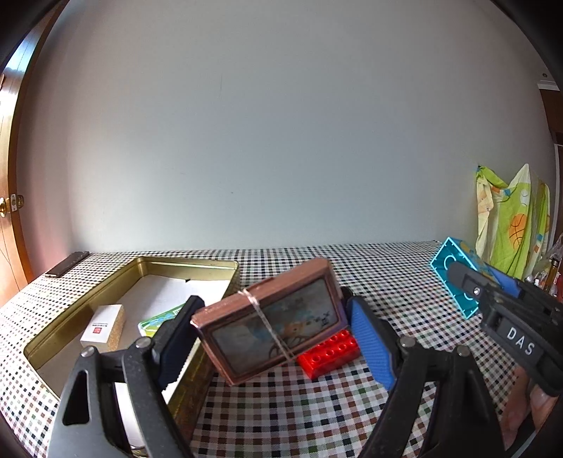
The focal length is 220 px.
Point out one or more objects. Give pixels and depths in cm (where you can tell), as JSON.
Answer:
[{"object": "green-edged card", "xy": [160, 318]}, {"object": "gold tin", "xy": [105, 285], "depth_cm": 24.7}, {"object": "red studded brick", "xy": [328, 354], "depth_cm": 19.4}, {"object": "copper-coloured box", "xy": [271, 316], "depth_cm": 9.9}, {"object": "checked tablecloth", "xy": [369, 282], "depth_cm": 35.8}, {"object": "small white carton", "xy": [103, 326], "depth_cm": 17.1}]

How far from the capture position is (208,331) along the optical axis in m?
0.089

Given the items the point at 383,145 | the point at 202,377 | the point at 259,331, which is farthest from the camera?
the point at 383,145

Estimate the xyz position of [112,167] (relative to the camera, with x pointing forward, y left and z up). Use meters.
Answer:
(0.399, 0.411, 0.186)

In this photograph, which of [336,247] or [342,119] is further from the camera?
[336,247]

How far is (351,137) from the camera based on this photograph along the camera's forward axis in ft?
1.446

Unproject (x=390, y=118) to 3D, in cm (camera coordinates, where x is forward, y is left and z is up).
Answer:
(42.4, -28.5, 31.0)

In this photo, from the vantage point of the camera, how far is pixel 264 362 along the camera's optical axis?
0.098 m

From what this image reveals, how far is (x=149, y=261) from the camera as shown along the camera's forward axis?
13.45 inches

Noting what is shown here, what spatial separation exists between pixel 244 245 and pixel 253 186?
0.141m

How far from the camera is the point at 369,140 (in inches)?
17.55

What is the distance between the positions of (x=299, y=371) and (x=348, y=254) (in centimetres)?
32.4

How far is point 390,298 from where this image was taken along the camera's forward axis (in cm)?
30.8

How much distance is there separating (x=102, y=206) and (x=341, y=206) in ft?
2.040

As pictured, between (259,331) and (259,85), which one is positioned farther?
(259,85)

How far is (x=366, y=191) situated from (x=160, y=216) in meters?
0.509

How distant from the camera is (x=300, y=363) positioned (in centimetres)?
19.9

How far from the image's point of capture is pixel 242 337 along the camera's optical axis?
94mm
